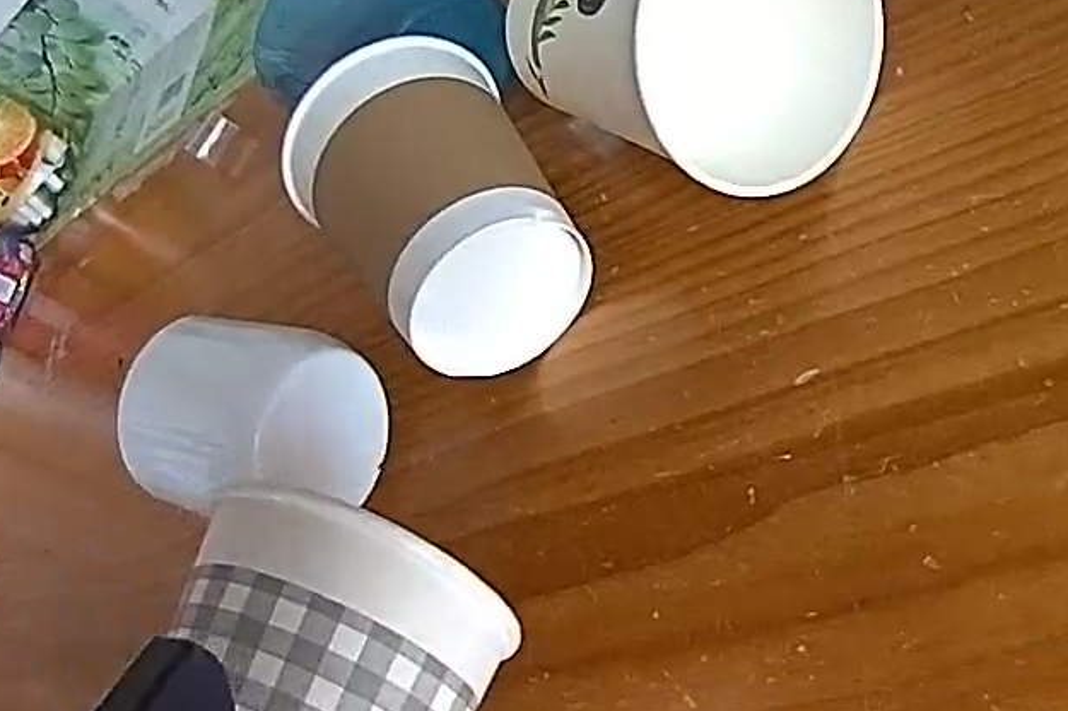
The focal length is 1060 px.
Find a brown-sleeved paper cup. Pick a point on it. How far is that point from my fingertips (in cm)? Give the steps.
Where the fingertips would meet: at (686, 628), depth ~ 12.9 cm
Brown-sleeved paper cup: at (407, 159), depth ~ 26.4 cm
Ahead = object depth - fingertip depth = 26.4 - 12.9 = 13.5 cm
Right of the fingertips ~ -7.1 cm
Down from the fingertips ~ -8.2 cm
Straight-line distance = sqrt(ahead**2 + right**2 + down**2) = sqrt(13.5**2 + (-7.1)**2 + (-8.2)**2) = 17.3 cm
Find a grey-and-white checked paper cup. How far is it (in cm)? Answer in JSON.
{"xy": [361, 645], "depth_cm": 17.3}
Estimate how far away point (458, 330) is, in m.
0.266
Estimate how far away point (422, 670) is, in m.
0.178
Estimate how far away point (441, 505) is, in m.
0.290
